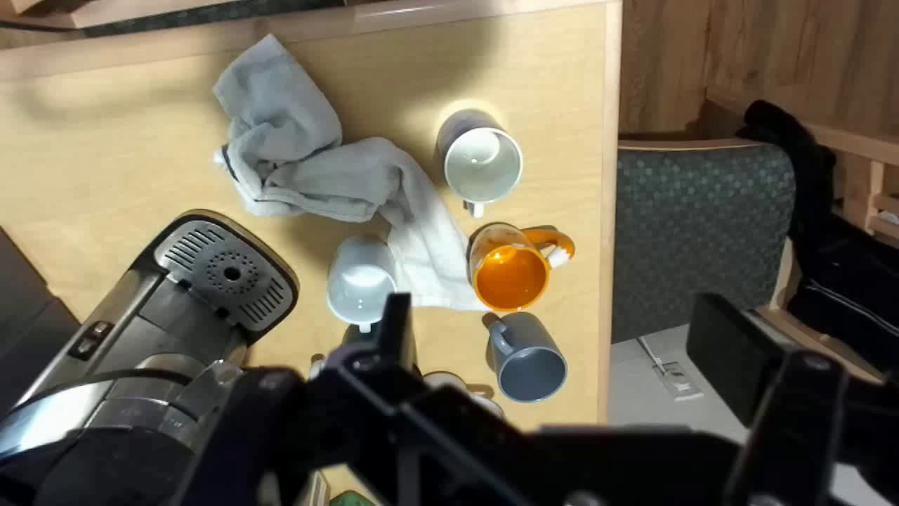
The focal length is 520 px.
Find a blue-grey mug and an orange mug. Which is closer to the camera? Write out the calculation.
Blue-grey mug: pixel (531, 369), depth ≈ 70.4 cm
Orange mug: pixel (511, 280), depth ≈ 61.7 cm
Comparison: 61.7 < 70.4
Closer: orange mug
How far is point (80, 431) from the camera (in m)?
0.328
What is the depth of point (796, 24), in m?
1.447
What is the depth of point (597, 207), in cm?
65.8
